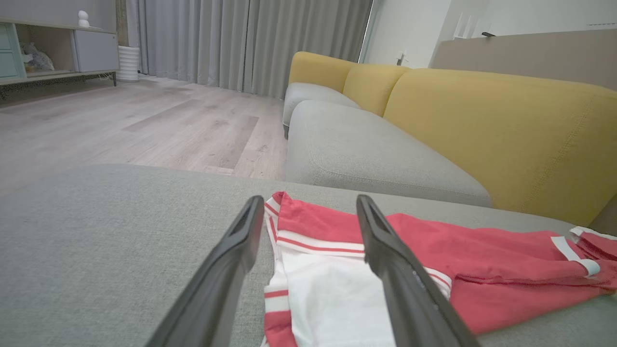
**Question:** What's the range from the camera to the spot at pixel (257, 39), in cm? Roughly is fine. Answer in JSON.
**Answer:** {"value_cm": 313}

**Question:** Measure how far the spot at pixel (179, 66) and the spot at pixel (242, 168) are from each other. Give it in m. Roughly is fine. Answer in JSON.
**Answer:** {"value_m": 2.86}

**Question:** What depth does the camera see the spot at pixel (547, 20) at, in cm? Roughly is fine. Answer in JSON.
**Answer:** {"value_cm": 112}

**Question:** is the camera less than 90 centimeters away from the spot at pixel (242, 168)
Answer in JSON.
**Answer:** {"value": false}

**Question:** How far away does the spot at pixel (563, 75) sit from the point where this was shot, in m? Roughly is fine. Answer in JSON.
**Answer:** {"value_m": 0.82}

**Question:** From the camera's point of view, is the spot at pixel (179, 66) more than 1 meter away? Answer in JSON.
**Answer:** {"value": true}

